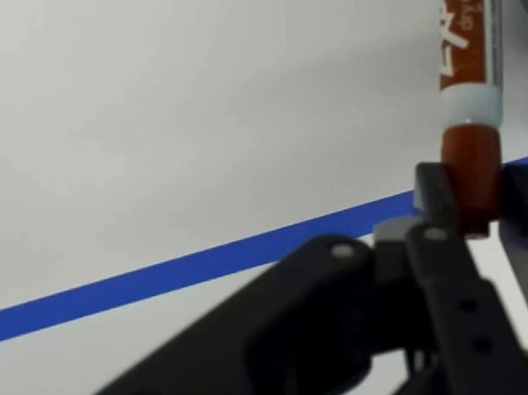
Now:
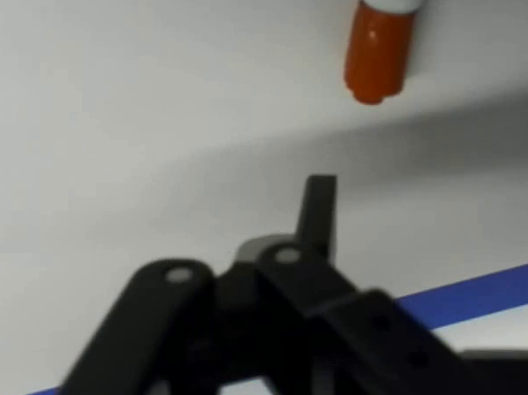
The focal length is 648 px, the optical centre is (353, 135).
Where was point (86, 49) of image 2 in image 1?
[172, 42]
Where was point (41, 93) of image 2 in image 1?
[146, 69]
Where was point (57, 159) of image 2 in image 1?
[157, 109]
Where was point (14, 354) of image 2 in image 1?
[135, 239]
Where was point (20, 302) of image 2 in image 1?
[138, 204]
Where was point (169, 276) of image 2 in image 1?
on the gripper
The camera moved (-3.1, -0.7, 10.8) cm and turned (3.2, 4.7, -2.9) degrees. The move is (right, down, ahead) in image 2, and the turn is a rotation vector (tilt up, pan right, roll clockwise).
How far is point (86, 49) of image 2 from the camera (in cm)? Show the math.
Same point in image 1: (172, 42)
Lens distortion: small
Corrected for the turn = (172, 42) rotated by (-3.2, -4.7, 2.9) degrees = (119, 66)
Shift in x = 119 - 86 = 33 px
Pixels from centre = 119 - 353 = -234 px
Depth = (focal length * move right - pixels from centre * move ahead) / shift = (648 * (-3.1) - (-234) * 10.8) / 33 = (-2008.8 - (-2527.2)) / 33 = 518.4 / 33 = 15.7 cm
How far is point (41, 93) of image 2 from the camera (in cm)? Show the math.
Same point in image 1: (146, 69)
Lens distortion: small
Corrected for the turn = (146, 69) rotated by (-3.2, -4.7, 2.9) degrees = (90, 92)
Shift in x = 90 - 41 = 49 px
Pixels from centre = 90 - 353 = -263 px
Depth = (focal length * move right - pixels from centre * move ahead) / shift = (648 * (-3.1) - (-263) * 10.8) / 49 = (-2008.8 - (-2840.4)) / 49 = 831.6 / 49 = 17.0 cm
